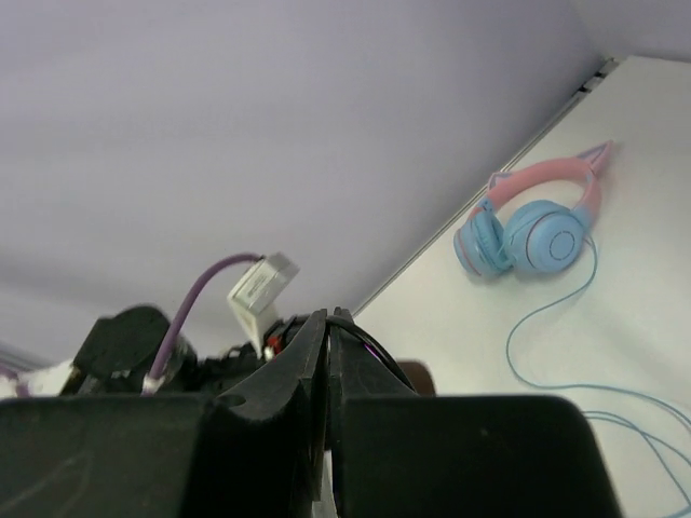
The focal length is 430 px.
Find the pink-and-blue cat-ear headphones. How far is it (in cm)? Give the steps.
Position in the image: (541, 240)
Edges: (454, 242), (600, 201)
Apparent span = sqrt((600 - 454)^2 + (242 - 201)^2) = 152 px
Actual span: about 16.9 cm
Depth = focal length * actual span / apparent span = 430 * 16.9 / 152 = 47.8 cm
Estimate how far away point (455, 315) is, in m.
0.576
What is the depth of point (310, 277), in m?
0.777
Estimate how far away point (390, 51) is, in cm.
60.1
